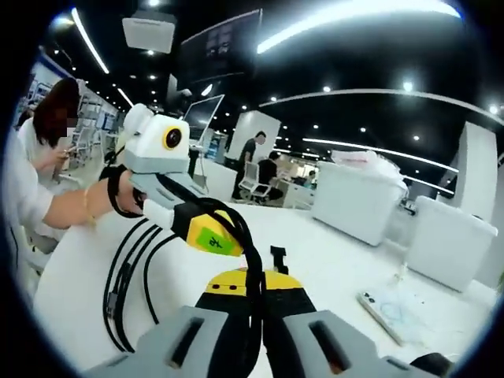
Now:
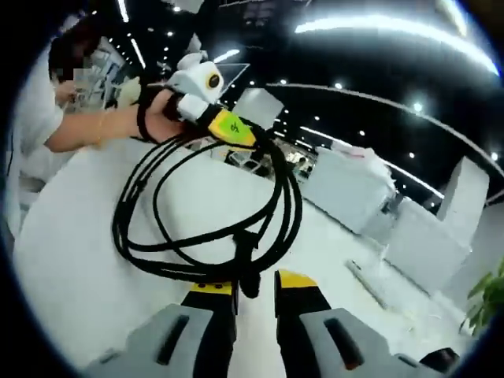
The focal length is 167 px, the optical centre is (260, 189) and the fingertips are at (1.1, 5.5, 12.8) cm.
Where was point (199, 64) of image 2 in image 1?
[152, 123]
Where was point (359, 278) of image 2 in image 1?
[372, 314]
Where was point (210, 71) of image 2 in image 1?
[165, 127]
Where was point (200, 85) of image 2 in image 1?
[154, 152]
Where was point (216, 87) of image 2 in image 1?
[179, 144]
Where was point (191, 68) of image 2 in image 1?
[143, 133]
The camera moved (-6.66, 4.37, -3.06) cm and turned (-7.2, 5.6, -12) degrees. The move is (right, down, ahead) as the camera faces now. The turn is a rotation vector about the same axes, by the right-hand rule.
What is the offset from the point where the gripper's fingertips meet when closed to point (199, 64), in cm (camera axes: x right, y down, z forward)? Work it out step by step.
Same point in image 1: (152, 123)
Lens distortion: too large to triangulate
Depth by eye ≈ 18.1 cm
Right of the camera ≈ -9.0 cm
Down from the camera ≈ -18.3 cm
Offset = (right, down, depth) - fingertips = (-9.0, -18.3, 18.1) - (1.1, 5.5, 12.8) = (-10.1, -23.8, 5.3) cm
Between the fingers? no
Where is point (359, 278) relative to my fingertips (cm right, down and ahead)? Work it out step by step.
Same point in image 1: (372, 314)
Lens distortion: noticeable, but triangulation still works here
Without the rotation = (372, 314) rotated by (7.2, -5.6, 12) degrees = (320, 295)
Shift in x = 320 - 359 = -39 px
Pixels from centre = 320 - 260 = 60 px
Depth = (focal length * move right - pixels from centre * move ahead) / shift = (167 * (-6.66) - 60 * (-3.06)) / (-39) = (-1112.22 - (-183.6)) / (-39) = -928.62 / (-39) = 23.8 cm
Right of the camera ≈ 18.4 cm
Down from the camera ≈ 16.6 cm
Offset = (right, down, depth) - fingertips = (18.4, 16.6, 23.8) - (1.1, 5.5, 12.8) = (17.3, 11.1, 11.0) cm
Between the fingers? no
